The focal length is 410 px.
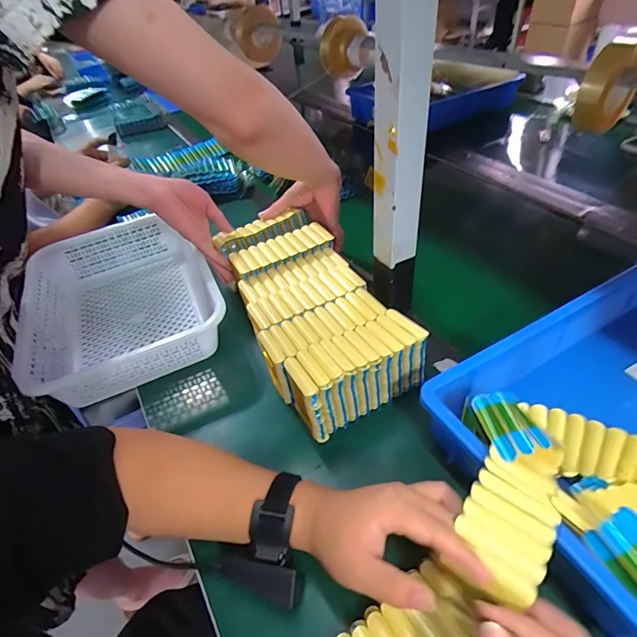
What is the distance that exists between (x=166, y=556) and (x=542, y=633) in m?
1.006

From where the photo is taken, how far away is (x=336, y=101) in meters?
1.330

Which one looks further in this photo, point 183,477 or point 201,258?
point 201,258

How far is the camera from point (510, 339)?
45.9 centimetres

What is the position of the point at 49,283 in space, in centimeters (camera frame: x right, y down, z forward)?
(-45.4, -5.9, 69.4)

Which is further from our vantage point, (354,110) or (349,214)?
(354,110)

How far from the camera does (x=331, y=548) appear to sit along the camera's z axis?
1.060 ft

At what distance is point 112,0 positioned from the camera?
30.6 centimetres

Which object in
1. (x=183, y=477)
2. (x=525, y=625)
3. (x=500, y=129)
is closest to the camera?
(x=525, y=625)

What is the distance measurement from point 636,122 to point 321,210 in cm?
100.3

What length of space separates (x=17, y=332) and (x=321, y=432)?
458 millimetres

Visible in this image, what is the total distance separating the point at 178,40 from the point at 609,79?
778mm

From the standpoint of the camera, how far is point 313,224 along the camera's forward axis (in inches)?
26.21

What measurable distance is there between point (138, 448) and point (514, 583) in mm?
337

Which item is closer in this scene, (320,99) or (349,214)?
(349,214)

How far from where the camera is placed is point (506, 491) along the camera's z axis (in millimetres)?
332

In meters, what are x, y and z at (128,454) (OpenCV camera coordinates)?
(-0.183, 0.131, 0.395)

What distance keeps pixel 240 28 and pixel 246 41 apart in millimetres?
61

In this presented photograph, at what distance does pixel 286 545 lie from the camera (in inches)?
14.22

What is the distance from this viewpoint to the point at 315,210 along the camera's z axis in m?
0.683

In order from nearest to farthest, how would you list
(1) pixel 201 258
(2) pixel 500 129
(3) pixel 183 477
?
(3) pixel 183 477 → (1) pixel 201 258 → (2) pixel 500 129

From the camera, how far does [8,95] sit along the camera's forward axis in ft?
1.278

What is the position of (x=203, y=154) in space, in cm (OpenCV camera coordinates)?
(-31.3, -44.7, 111.9)
